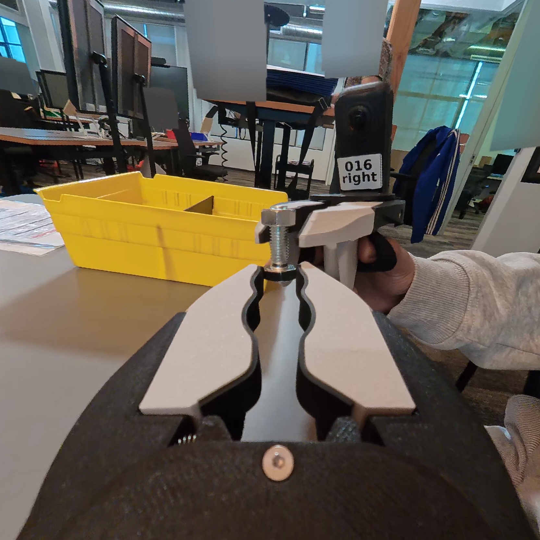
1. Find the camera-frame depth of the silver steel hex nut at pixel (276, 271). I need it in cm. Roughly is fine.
~13 cm
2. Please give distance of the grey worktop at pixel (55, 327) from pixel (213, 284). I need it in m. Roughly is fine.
~0.17 m
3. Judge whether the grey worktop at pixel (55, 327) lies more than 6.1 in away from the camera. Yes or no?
yes
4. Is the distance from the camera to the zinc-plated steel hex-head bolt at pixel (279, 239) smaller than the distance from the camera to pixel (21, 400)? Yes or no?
yes
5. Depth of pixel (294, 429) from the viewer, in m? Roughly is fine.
~0.19 m
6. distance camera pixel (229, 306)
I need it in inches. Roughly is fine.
~4 in
